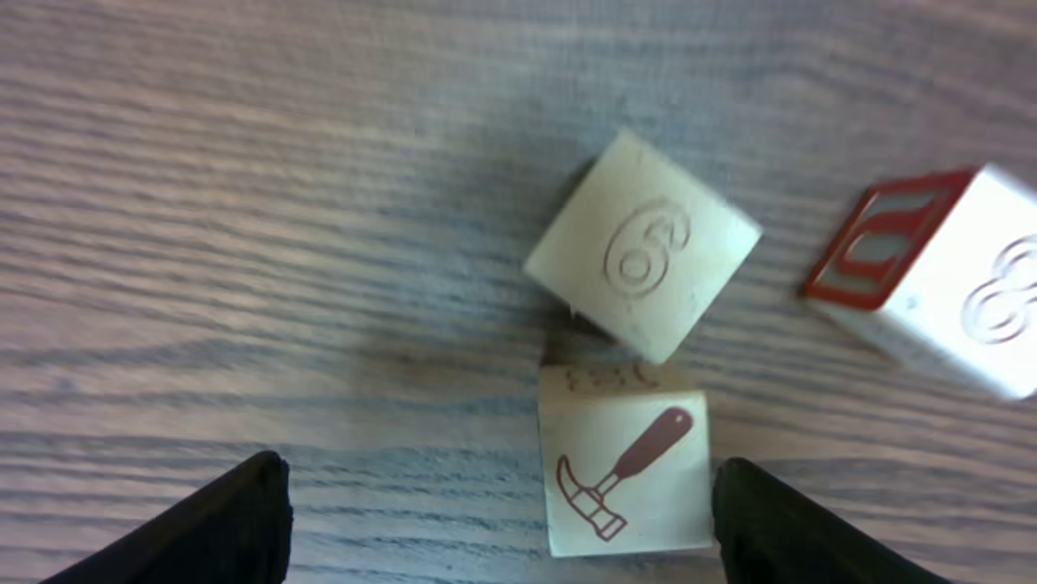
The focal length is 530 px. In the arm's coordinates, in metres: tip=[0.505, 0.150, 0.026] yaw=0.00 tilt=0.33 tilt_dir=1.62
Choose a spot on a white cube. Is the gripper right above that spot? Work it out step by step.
White cube: pixel (642, 250)
Spot straight below the gripper: (516, 424)
Offset right in the image ≈ 0.022 m
Offset up in the image ≈ 0.042 m
Image right, in the arm's axes = (cos(yaw), sin(yaw)) = (cos(0.00), sin(0.00)) = (1.000, 0.000)
Image up, in the arm's axes = (-sin(yaw), cos(yaw)) = (0.000, 1.000)
Move = offset right × image right + offset up × image up = 0.022 × (1.000, 0.000) + 0.042 × (0.000, 1.000) = (0.022, 0.042) m
New position = tip + move = (0.505, 0.150) + (0.022, 0.042) = (0.527, 0.192) m
Length of the move = √(0.022² + 0.042²) = 0.047 m
Lined up (within 0.02 m)? 0.047 ≥ 0.02, so no
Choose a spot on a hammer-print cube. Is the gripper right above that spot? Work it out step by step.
Hammer-print cube: pixel (624, 429)
Spot straight below the gripper: (516, 424)
Offset right in the image ≈ 0.020 m
Offset up in the image ≈ 0.010 m
Image right, in the arm's axes = (cos(yaw), sin(yaw)) = (cos(0.00), sin(0.00)) = (1.000, 0.000)
Image up, in the arm's axes = (-sin(yaw), cos(yaw)) = (0.000, 1.000)
Move = offset right × image right + offset up × image up = 0.020 × (1.000, 0.000) + 0.010 × (0.000, 1.000) = (0.020, 0.010) m
New position = tip + move = (0.505, 0.150) + (0.020, 0.010) = (0.525, 0.160) m
Length of the move = √(0.020² + 0.010²) = 0.022 m
Lined up (within 0.02 m)? 0.022 ≥ 0.02, so no
